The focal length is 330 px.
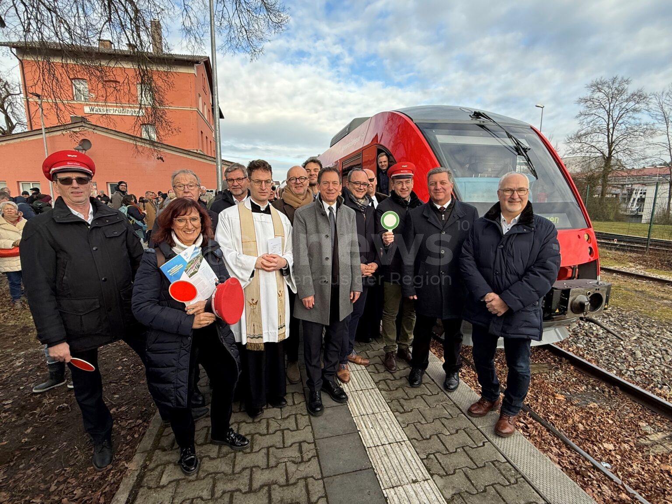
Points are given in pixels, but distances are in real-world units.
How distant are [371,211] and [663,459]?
3.25 metres

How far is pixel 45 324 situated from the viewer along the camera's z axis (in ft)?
7.23

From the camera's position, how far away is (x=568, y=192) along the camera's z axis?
458 cm

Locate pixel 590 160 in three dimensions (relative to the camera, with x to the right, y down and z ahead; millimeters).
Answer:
(19386, -6984, 25219)

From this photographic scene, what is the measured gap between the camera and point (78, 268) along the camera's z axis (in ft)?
7.61

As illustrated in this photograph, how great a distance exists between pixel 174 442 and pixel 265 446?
76 cm

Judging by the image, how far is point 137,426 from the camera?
2996 millimetres

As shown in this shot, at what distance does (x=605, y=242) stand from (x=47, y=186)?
3191 cm

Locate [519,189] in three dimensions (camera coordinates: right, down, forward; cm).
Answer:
(145, -49, 262)

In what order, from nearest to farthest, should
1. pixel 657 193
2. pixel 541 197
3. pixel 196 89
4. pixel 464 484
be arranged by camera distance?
pixel 464 484, pixel 541 197, pixel 657 193, pixel 196 89

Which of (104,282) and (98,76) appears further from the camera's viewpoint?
(98,76)

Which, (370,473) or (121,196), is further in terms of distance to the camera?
(121,196)

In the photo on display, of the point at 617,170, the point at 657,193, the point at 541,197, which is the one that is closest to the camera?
the point at 541,197

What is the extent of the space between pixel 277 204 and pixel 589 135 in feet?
100

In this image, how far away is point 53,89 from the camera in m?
4.64

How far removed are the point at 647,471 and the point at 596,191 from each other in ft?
61.8

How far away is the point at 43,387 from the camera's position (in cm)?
358

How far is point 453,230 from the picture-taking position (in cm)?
321

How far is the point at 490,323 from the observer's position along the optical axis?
279 centimetres

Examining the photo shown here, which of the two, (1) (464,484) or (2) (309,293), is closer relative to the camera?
(1) (464,484)

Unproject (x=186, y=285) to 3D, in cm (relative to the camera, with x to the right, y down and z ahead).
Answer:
(-94, 21, 207)

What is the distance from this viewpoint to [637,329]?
16.6 feet

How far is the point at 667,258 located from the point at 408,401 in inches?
450
